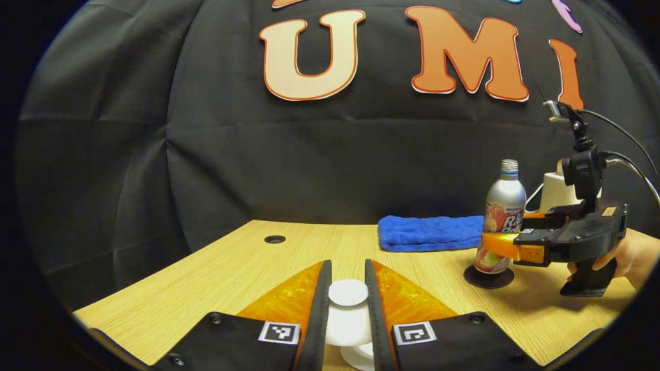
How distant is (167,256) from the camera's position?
0.573m

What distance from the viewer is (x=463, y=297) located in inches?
10.18

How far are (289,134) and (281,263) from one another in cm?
38.8

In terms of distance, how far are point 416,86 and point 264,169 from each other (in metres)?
0.500

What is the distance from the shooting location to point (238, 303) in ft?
0.887

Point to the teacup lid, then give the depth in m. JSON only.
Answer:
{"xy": [347, 293], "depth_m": 0.105}

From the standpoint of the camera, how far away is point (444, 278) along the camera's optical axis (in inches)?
12.86

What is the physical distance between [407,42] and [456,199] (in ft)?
1.716

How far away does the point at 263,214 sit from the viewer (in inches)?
26.92

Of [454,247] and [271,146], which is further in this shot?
[271,146]

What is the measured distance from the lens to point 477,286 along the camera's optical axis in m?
0.275

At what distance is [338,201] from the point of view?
0.638 metres

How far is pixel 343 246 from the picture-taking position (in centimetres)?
50.9

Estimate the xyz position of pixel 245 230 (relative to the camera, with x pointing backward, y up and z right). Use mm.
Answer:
(-601, -149, -244)

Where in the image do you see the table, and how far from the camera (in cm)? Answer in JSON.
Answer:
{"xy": [210, 277], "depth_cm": 33.0}

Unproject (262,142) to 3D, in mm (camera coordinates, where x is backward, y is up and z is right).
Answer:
(-617, 139, -197)

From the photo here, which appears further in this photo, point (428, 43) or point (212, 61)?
point (212, 61)

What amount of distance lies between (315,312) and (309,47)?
0.679 m

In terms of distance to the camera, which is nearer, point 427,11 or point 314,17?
point 427,11
